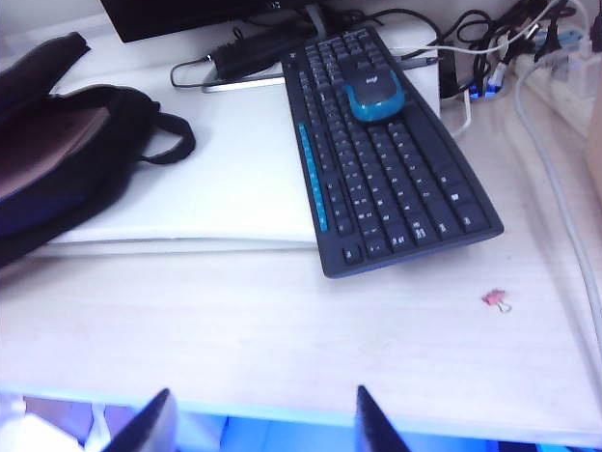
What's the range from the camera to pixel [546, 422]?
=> About 0.293 metres
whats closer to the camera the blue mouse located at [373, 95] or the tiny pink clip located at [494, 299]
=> The tiny pink clip
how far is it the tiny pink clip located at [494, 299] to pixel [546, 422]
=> About 0.103 metres
